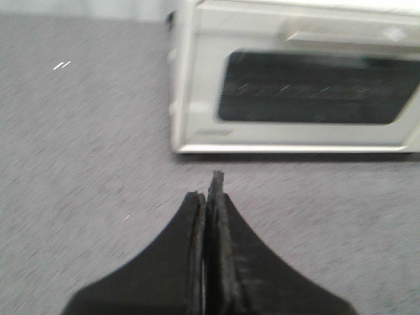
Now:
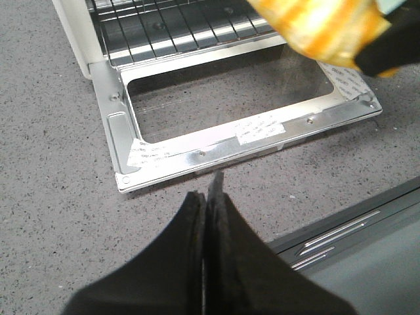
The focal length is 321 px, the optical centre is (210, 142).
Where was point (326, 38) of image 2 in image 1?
out of view
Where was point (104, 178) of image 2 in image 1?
hidden
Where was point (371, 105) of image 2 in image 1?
out of view
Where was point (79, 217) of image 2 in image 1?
hidden
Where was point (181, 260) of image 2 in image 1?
on the gripper
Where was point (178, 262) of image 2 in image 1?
on the gripper
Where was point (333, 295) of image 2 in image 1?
on the gripper
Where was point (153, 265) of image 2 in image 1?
on the gripper
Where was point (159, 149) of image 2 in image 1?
hidden
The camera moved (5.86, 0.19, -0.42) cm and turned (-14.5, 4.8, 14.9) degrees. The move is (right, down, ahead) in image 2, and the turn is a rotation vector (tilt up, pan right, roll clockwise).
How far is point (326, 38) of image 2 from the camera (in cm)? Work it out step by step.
Same point in image 1: out of view, so can't triangulate
Estimated depth ≈ 25.5 cm
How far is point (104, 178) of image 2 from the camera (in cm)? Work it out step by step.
Same point in image 1: hidden, so can't triangulate
Estimated depth ≈ 33.2 cm
